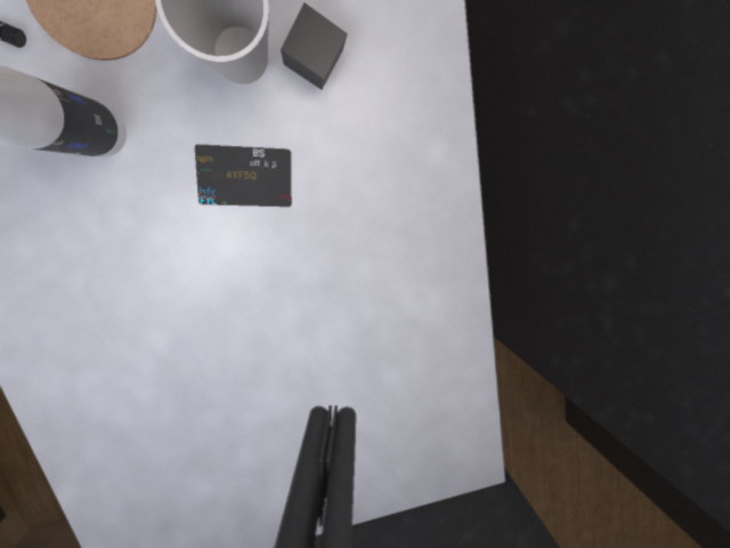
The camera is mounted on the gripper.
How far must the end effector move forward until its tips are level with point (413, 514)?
26.9 centimetres.
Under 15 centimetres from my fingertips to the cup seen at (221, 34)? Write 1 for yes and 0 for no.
0
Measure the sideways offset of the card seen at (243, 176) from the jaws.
10.2 centimetres left.
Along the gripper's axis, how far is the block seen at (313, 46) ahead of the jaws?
19.4 centimetres.
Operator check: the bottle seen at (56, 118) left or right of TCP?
Left.
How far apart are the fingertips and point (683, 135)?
44.3 centimetres.
